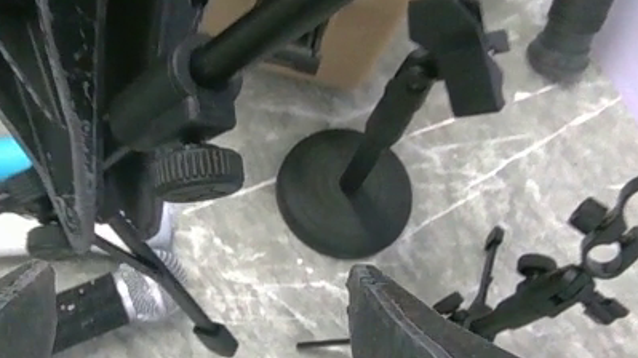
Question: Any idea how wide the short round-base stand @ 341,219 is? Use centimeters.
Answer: Approximately 10.9 cm.

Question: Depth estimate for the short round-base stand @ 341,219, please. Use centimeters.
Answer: 54.2 cm.

